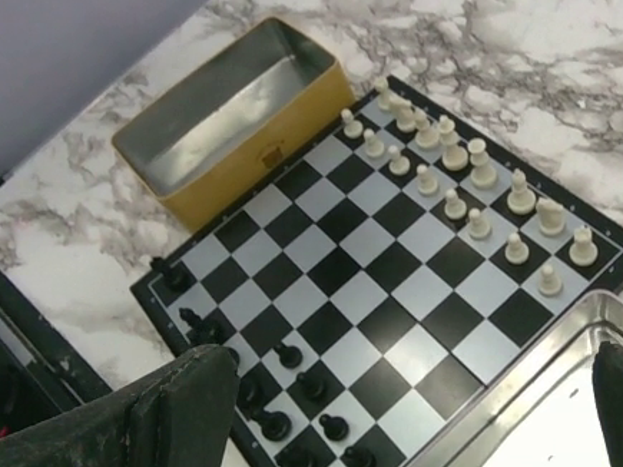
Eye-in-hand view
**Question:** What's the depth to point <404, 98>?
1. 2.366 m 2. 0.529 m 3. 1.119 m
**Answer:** 2. 0.529 m

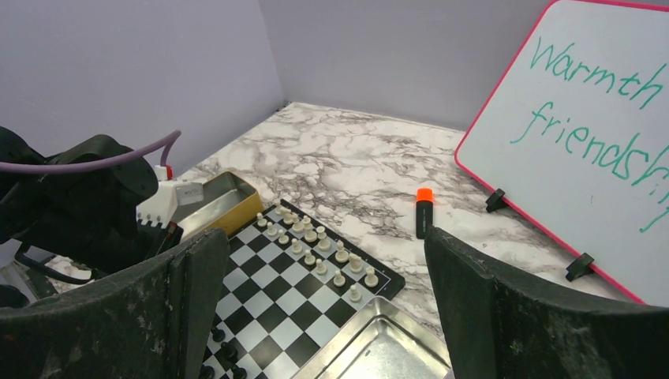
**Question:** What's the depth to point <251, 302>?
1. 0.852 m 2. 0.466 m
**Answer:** 2. 0.466 m

